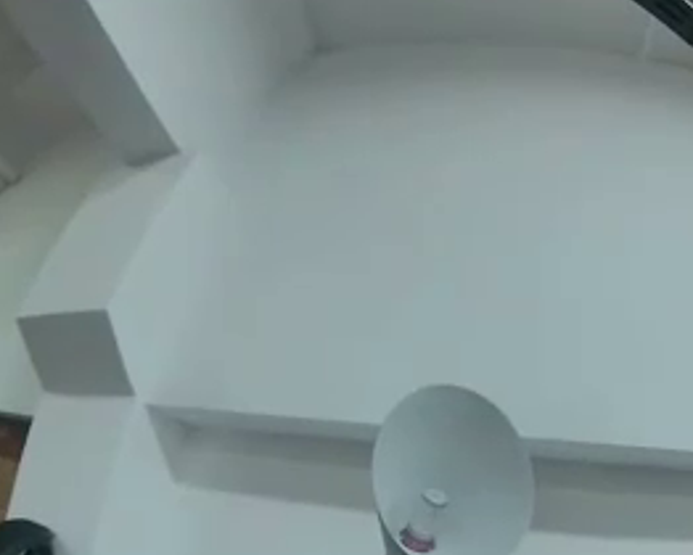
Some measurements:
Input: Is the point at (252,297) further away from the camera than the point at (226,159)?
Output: no
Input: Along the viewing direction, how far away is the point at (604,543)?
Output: 0.529 m
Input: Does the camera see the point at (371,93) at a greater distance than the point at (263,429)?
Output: yes
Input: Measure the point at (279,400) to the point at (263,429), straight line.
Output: 0.147 m
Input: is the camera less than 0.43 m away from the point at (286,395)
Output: no
